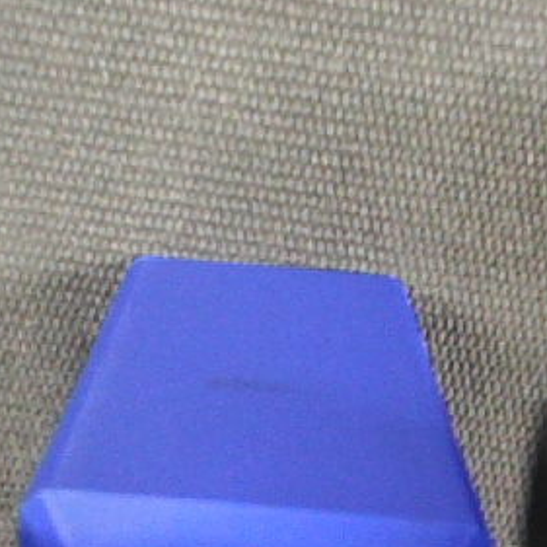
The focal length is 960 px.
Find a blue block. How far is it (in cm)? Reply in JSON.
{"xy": [255, 546], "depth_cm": 8.6}
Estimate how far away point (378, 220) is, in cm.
15.6
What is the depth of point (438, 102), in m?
0.151
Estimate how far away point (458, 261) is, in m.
0.158
